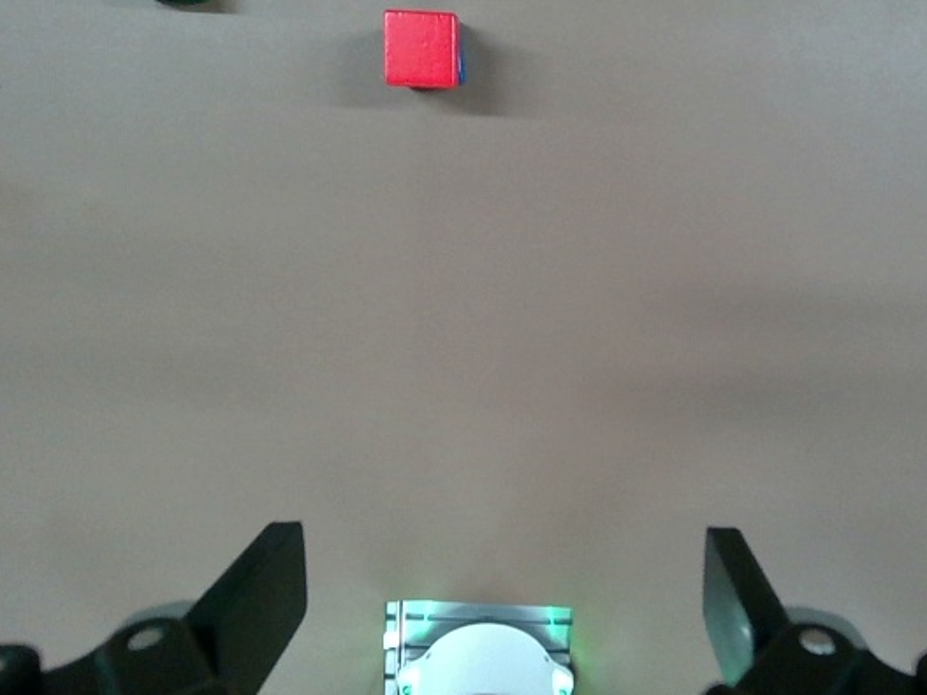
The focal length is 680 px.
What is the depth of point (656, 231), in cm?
61.4
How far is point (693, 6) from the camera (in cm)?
56.3
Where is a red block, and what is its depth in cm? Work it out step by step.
Location: (421, 48)
Edge pixels: (384, 50), (461, 50)
Apparent size = 461 − 384 = 77 px
Actual size ≈ 5.4 cm
Distance = focal length × actual size ÷ apparent size = 680 × 5.4 ÷ 77 = 47.7 cm
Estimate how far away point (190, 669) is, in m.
0.101
